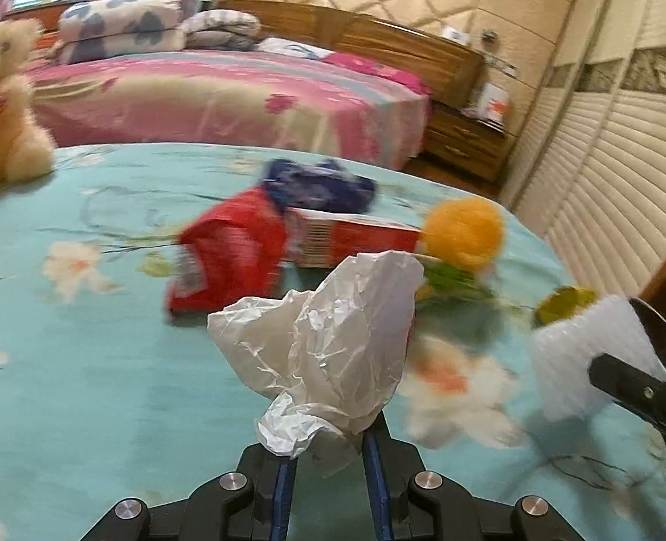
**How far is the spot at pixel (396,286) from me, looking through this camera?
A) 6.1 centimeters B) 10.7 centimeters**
B) 10.7 centimeters

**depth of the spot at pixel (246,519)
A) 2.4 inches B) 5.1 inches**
A) 2.4 inches

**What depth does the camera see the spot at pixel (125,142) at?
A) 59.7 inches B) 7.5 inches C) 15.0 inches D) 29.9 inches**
D) 29.9 inches

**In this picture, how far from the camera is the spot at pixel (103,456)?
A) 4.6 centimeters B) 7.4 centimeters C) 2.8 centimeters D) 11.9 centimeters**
D) 11.9 centimeters

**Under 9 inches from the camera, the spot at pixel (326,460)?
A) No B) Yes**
B) Yes

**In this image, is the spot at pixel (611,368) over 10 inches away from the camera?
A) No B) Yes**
A) No

